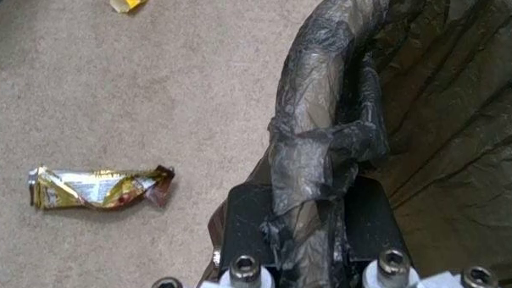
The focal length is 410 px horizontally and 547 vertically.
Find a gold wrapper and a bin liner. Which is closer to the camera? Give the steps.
Gold wrapper: pixel (104, 191), depth ≈ 55.1 cm
Bin liner: pixel (435, 80), depth ≈ 18.7 cm
Comparison: 18.7 < 55.1
Closer: bin liner
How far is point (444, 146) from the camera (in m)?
0.204
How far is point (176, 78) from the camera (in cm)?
70.9
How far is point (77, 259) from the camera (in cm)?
51.7
